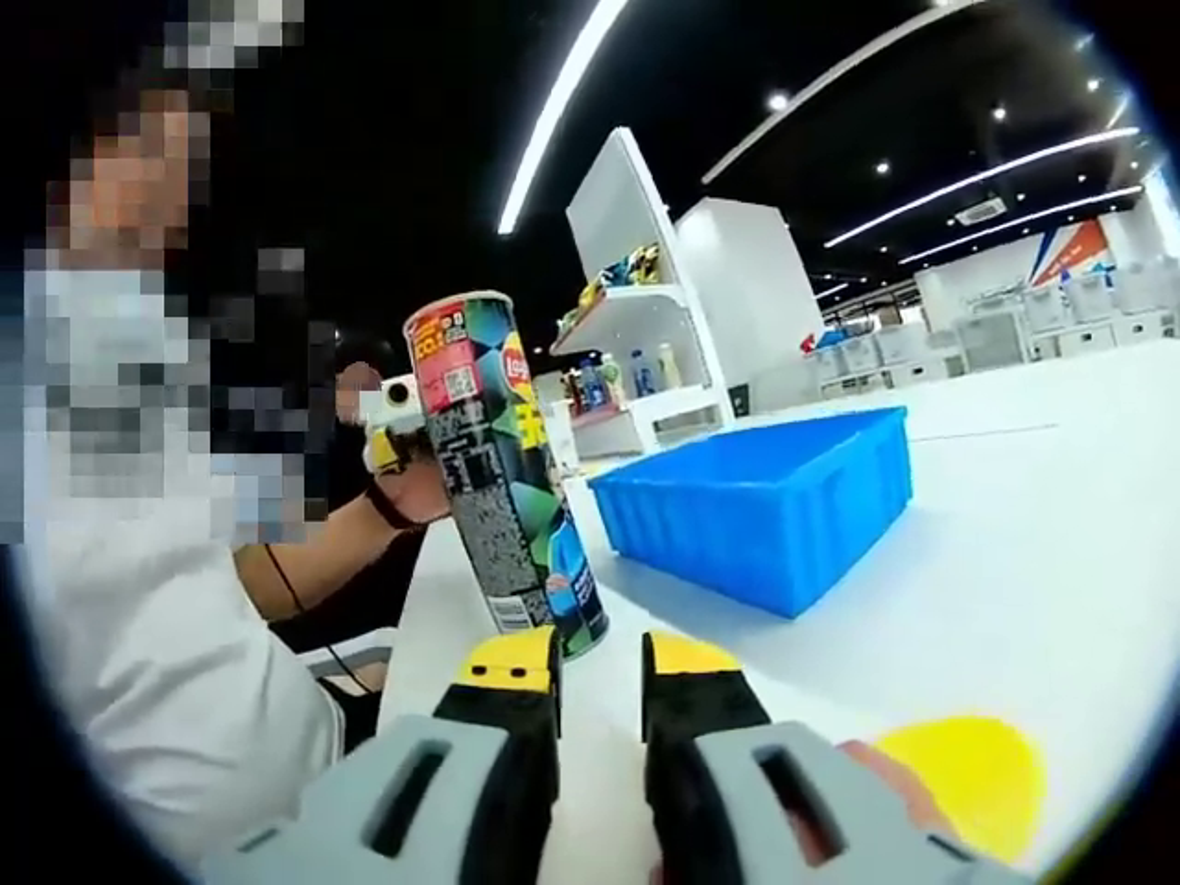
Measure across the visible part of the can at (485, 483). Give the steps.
Actual size ~ 5.8 cm
Endpoints: (448, 495), (554, 463)
Apparent size = sqrt((554 - 448)**2 + (495 - 463)**2) = 111 px
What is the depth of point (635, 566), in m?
0.308
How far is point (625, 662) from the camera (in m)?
0.177
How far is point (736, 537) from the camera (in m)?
0.189
